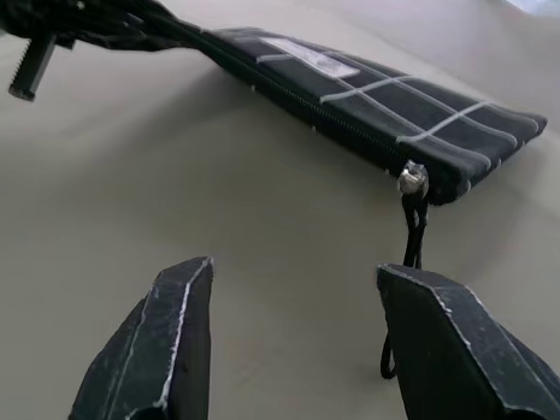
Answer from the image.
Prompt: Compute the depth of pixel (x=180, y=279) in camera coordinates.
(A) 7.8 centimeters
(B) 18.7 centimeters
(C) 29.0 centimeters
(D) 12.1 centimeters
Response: A

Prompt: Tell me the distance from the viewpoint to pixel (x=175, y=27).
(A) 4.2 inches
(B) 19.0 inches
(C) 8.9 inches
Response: C

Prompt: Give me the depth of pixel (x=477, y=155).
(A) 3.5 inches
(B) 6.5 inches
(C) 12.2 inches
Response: B

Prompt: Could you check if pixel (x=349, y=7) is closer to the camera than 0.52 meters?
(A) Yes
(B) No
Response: A

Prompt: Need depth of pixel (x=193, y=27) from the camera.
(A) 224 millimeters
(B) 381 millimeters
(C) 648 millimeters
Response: A

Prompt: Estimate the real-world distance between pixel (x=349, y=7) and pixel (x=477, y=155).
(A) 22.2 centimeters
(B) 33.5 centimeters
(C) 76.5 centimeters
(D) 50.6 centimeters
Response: A

